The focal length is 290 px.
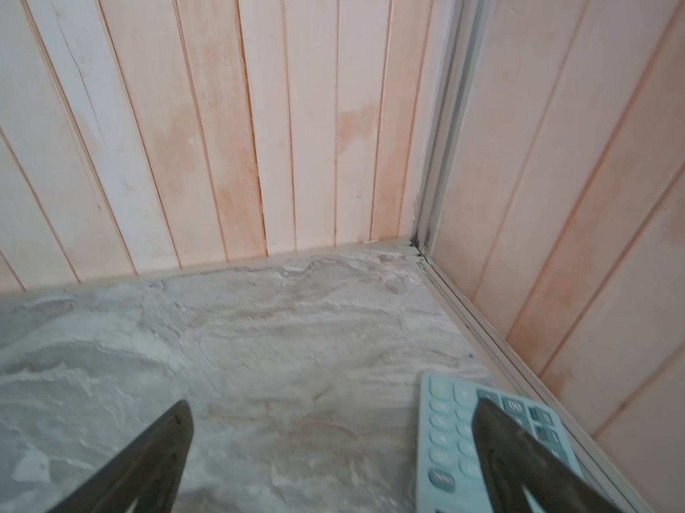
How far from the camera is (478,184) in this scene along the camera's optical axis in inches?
15.24

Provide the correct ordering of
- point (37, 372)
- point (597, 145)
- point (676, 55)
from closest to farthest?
point (676, 55), point (597, 145), point (37, 372)

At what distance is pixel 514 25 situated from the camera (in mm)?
312

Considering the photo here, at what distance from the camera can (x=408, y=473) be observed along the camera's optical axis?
0.235 m

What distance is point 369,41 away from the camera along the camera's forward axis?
0.351 m

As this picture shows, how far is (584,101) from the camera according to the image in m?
0.261

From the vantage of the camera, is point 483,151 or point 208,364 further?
point 483,151

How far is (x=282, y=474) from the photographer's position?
230 millimetres

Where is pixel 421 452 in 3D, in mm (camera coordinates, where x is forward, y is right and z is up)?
(224, 61, -141)

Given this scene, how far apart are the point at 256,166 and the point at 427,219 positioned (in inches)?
10.91

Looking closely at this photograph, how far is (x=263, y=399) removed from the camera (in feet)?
0.908

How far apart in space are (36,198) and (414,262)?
512mm

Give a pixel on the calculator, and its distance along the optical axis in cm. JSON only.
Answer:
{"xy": [443, 443], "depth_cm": 22.9}

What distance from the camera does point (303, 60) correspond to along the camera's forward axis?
0.343 m

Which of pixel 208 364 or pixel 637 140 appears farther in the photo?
pixel 208 364

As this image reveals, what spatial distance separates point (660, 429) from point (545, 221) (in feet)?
0.604

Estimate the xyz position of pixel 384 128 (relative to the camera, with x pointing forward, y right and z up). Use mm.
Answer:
(410, 59, 170)

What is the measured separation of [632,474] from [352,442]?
0.246 meters
